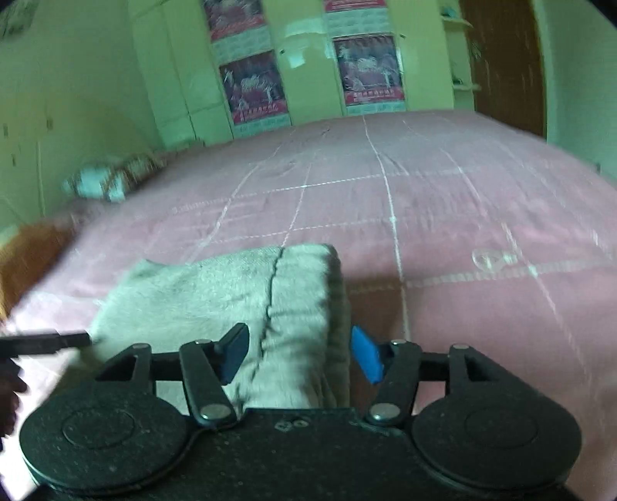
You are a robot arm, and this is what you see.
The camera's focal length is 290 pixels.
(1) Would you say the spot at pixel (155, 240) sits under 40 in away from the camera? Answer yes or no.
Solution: Yes
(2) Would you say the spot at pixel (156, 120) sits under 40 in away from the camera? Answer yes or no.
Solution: No
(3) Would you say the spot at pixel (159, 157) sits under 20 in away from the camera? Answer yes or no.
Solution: No
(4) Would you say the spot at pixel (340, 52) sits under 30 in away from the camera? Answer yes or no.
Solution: No
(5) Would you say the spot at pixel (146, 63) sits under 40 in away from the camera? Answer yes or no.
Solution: No
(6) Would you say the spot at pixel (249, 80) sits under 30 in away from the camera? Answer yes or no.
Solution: No
